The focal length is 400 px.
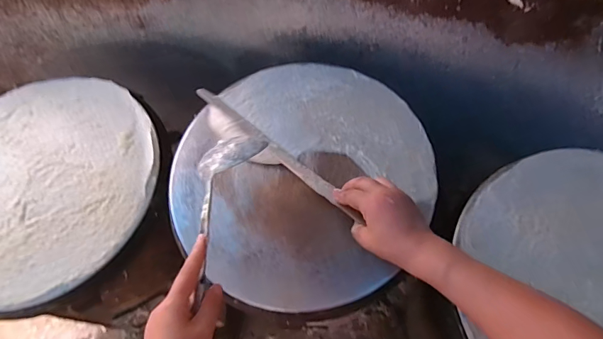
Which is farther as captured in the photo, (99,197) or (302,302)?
(99,197)

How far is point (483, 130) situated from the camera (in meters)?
0.805

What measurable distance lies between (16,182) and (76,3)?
0.335 metres

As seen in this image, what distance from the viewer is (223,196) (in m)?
0.565

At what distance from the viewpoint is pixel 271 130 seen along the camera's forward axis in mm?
598

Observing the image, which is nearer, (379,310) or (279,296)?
(279,296)

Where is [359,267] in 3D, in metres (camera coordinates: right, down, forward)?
(0.075, 0.126, 0.517)

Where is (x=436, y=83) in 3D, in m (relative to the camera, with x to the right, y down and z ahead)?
(0.252, -0.161, 0.746)

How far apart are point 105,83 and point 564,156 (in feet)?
2.377

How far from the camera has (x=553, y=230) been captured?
515mm

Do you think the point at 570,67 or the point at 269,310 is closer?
the point at 269,310

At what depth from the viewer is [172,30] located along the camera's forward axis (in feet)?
2.577

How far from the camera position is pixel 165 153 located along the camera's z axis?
0.626 m

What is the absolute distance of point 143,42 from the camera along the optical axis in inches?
32.39

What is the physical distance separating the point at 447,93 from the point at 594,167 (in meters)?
0.282

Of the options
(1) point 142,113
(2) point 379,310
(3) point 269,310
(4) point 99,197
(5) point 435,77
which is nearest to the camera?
(3) point 269,310

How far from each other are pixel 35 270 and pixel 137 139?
228mm

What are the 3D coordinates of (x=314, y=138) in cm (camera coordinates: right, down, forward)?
(1.9, -4.5, 58.3)

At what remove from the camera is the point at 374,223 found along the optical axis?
1.478 feet

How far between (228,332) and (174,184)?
88.6 cm

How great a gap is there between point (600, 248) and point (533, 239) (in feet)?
0.254

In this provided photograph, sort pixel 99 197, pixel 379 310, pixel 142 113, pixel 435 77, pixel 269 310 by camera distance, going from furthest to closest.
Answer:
pixel 379 310, pixel 435 77, pixel 142 113, pixel 99 197, pixel 269 310

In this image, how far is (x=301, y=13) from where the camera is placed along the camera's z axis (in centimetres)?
67.9
